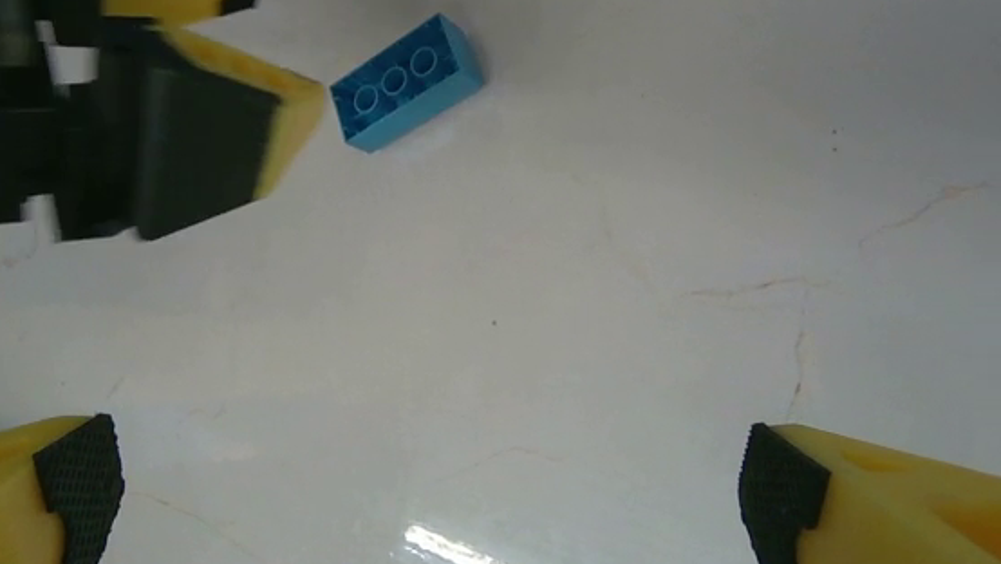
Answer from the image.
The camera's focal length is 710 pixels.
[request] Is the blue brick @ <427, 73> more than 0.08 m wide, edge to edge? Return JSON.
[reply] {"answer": false}
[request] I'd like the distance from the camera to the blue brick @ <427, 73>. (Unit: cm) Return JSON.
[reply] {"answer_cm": 30.1}
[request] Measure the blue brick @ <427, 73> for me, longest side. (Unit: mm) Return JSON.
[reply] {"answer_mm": 68}
